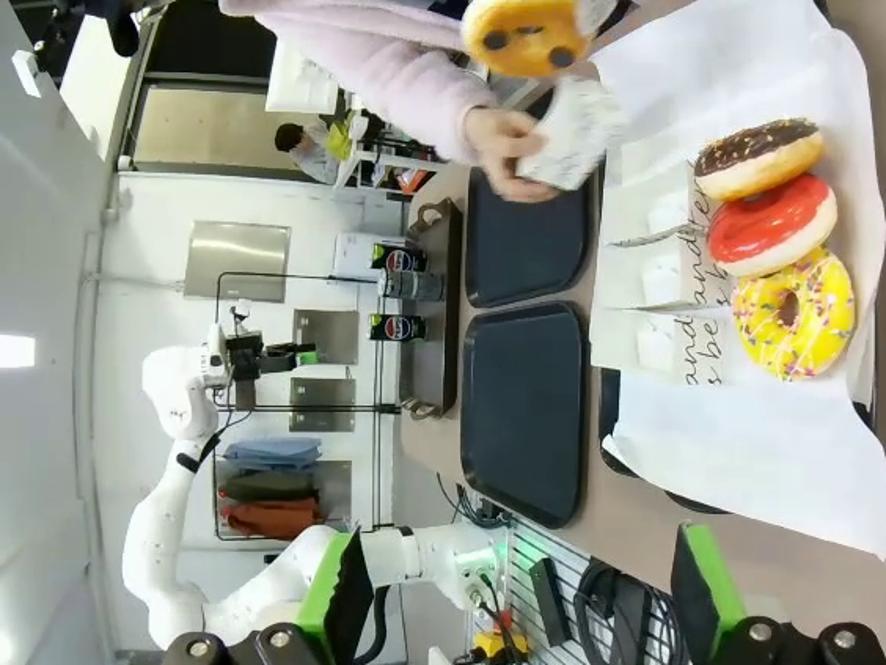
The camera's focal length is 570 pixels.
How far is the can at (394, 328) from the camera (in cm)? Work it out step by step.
Actual size ≈ 10.9 cm
Edges: (369, 328), (424, 328)
Size in the image = 424 - 369 = 55 px
Distance = focal length · actual size / size in the image = 570 · 10.9 / 55 = 113.0 cm
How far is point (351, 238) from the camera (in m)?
4.05
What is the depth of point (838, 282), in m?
0.31
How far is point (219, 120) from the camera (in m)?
3.65
